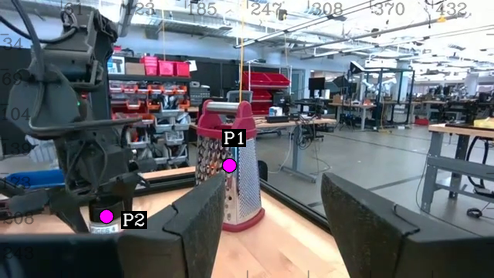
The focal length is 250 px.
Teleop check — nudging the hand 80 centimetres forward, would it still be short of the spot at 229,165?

No.

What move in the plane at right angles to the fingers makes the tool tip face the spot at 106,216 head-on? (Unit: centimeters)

20.7 centimetres left, then 16.4 centimetres down.

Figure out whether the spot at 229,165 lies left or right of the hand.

Left.

